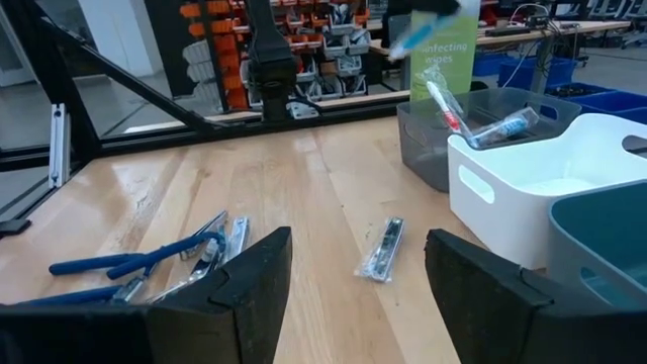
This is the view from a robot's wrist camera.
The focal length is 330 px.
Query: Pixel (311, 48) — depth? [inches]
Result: Roughly 82.2 in.
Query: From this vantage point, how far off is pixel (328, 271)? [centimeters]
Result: Estimated at 30.4 cm.
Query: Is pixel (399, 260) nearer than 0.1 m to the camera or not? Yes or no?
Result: No
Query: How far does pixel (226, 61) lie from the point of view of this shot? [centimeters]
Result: Roughly 241.7 cm.
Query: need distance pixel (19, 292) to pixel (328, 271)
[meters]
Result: I'd say 0.299 m.
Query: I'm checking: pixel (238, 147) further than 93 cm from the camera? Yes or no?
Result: No
